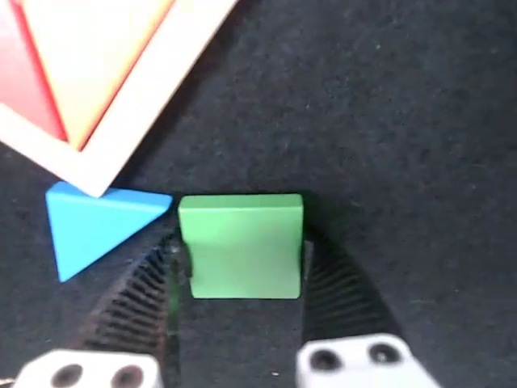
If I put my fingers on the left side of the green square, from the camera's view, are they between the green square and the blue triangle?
yes
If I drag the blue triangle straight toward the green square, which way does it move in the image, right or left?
right
